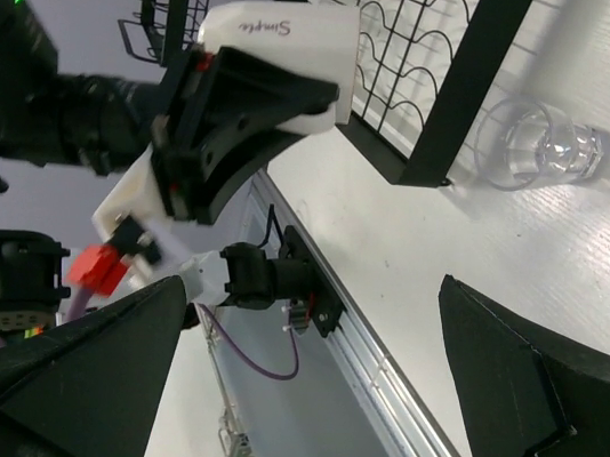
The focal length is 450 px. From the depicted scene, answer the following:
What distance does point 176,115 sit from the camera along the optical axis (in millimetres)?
250

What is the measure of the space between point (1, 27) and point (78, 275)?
0.119 meters

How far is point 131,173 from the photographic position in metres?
0.234

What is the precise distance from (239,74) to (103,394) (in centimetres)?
22.8

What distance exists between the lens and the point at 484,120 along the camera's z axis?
1.314 ft

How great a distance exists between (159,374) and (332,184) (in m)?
0.532

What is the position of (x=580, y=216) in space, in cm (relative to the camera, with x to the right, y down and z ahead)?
(20.6, -0.9, 32.3)

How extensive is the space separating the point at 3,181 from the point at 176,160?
0.135 m

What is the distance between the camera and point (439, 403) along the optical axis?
1.495 ft

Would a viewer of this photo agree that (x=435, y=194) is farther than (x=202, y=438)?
No

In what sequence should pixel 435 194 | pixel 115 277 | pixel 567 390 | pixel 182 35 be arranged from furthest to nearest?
1. pixel 435 194
2. pixel 182 35
3. pixel 115 277
4. pixel 567 390

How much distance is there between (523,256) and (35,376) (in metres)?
0.369

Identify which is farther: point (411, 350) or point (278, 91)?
point (411, 350)

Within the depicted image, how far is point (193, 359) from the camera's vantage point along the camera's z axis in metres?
2.547

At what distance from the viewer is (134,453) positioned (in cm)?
11.5

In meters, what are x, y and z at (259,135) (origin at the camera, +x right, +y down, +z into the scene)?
(-0.029, -0.060, 0.293)

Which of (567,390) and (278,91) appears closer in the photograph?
(567,390)

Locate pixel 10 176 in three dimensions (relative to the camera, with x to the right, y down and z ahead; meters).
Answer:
(-0.468, -0.083, 0.731)

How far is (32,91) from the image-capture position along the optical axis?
0.246 metres

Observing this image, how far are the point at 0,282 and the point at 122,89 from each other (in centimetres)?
31.2

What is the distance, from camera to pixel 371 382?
1.824ft

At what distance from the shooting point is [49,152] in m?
0.271

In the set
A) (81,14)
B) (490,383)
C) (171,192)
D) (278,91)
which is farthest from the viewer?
(81,14)
